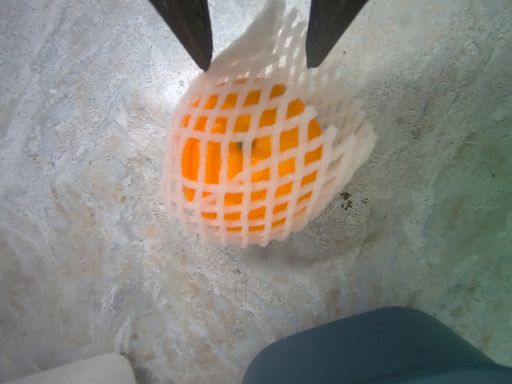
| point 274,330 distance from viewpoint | 145 mm. |
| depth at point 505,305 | 132 mm. |
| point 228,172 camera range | 85 mm. |
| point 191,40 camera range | 71 mm. |
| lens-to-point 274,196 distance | 90 mm. |
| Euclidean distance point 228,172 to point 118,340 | 153 mm. |
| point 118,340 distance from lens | 155 mm. |
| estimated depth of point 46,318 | 159 mm. |
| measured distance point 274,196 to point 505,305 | 163 mm. |
